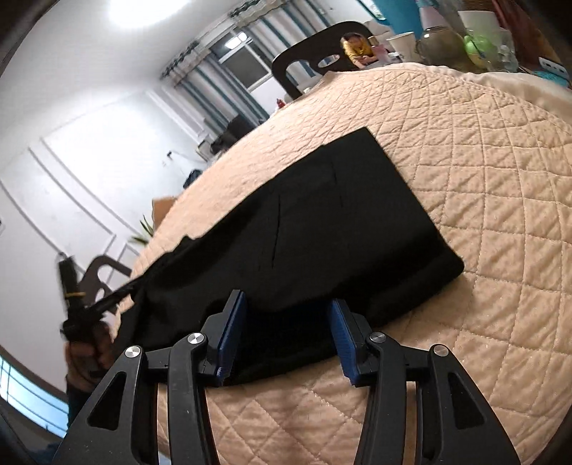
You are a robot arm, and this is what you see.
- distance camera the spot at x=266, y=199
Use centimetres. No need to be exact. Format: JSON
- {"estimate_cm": 22}
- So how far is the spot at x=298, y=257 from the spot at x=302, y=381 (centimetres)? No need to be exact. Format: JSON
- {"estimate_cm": 8}
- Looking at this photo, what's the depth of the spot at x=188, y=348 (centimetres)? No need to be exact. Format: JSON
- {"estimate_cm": 7}
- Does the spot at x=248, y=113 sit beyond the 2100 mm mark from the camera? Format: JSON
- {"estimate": true}
